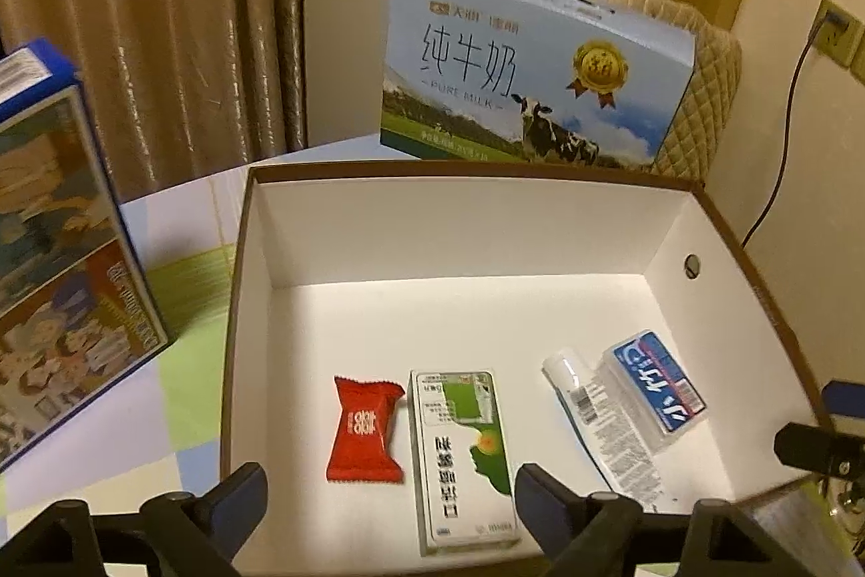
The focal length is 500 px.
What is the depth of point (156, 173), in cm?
127.4
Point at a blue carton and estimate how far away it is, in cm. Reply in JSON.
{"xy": [13, 304], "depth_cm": 21.8}
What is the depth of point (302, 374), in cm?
34.8
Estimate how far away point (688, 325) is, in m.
0.366
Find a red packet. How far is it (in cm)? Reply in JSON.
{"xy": [358, 458], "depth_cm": 29.7}
